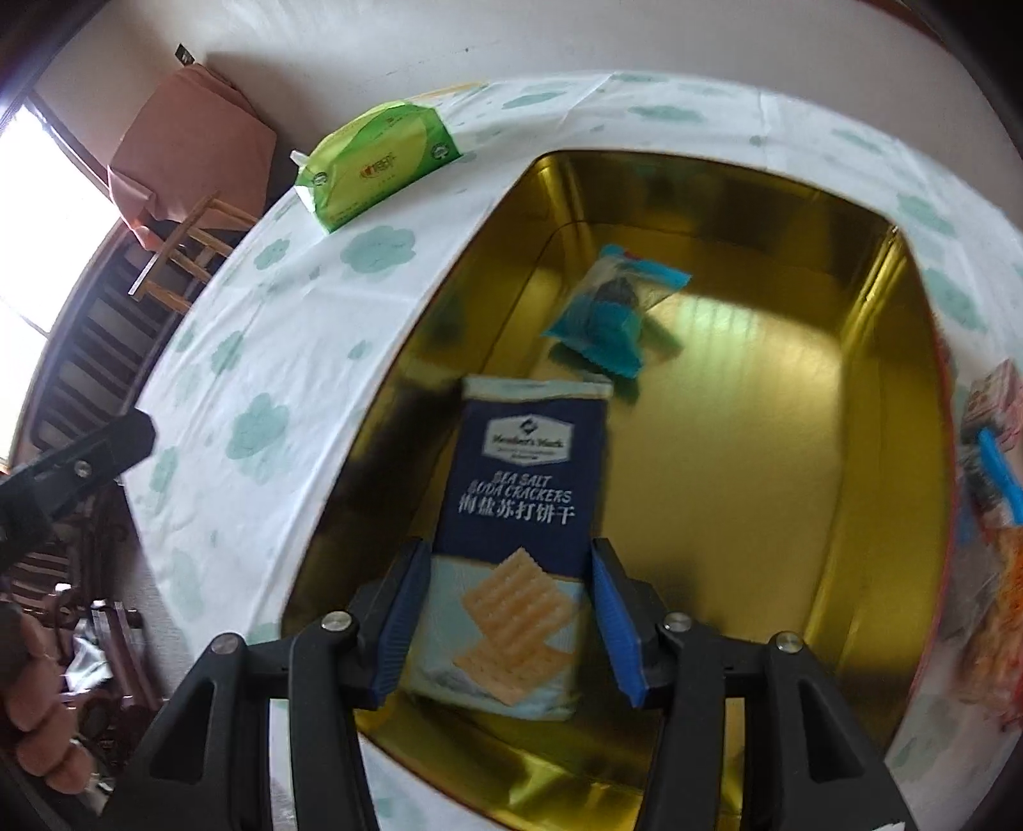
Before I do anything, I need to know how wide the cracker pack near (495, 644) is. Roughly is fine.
I'd say 5 centimetres.
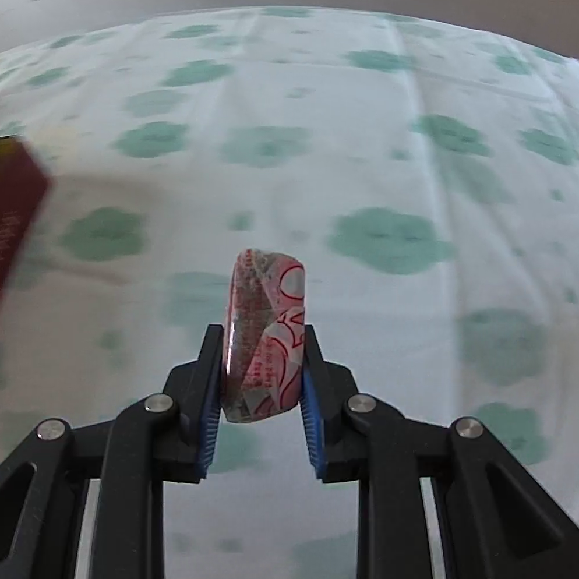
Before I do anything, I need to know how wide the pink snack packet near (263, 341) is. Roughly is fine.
I'd say 2 centimetres.
